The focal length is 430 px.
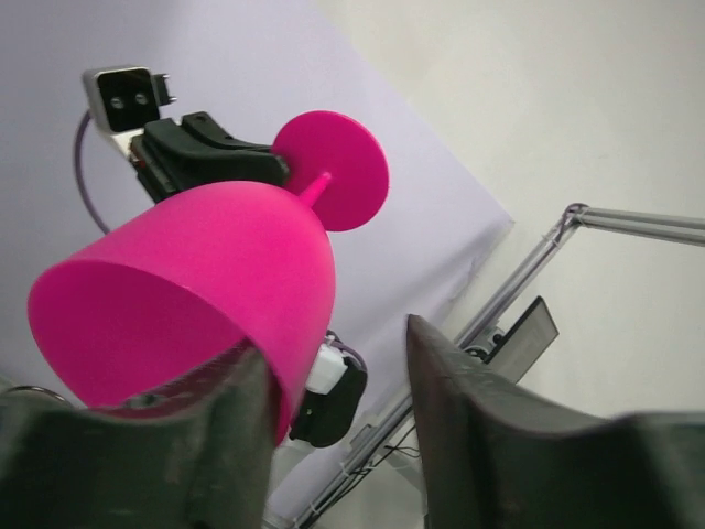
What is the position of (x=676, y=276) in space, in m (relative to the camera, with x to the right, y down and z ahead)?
(0.867, 0.023, 1.136)

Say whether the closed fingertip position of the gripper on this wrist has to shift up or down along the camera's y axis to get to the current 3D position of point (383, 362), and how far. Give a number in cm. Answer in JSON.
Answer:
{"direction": "down", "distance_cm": 19.5}

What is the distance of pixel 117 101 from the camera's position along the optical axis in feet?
0.988

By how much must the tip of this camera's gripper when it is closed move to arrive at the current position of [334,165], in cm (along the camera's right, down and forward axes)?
(-1.3, -8.7, 14.2)

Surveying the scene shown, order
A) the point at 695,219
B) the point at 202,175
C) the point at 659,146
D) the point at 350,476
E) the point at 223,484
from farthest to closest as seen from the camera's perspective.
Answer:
the point at 659,146
the point at 350,476
the point at 695,219
the point at 202,175
the point at 223,484

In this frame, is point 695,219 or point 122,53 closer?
point 695,219

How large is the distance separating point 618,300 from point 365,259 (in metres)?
0.702

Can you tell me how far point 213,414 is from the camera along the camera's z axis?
0.072 metres

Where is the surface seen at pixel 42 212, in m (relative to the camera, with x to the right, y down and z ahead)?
(-0.545, -0.097, 0.752)

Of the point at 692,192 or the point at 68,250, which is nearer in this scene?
the point at 68,250

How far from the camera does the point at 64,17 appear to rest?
2.291ft

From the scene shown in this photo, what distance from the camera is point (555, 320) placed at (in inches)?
42.62

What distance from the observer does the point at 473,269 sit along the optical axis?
990mm

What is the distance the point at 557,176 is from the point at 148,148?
0.960 metres

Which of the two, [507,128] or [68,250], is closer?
[68,250]

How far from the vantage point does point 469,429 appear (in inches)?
2.79

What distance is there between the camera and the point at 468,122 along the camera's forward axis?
0.925 metres

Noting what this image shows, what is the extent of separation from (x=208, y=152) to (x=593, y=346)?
1.153 metres

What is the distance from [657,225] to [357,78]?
57.1 centimetres

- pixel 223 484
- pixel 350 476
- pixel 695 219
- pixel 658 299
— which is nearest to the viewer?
pixel 223 484

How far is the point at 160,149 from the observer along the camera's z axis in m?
0.286

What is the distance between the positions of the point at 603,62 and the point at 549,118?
17.8 cm

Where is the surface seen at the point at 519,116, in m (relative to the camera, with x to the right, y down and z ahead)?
(0.372, -0.335, 0.950)

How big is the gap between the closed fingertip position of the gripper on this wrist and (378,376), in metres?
0.867

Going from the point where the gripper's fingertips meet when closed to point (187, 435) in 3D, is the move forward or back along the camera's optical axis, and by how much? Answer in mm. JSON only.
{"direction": "back", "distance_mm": 90}

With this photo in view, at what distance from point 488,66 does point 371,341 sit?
639 millimetres

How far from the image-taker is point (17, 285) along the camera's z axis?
2.527 feet
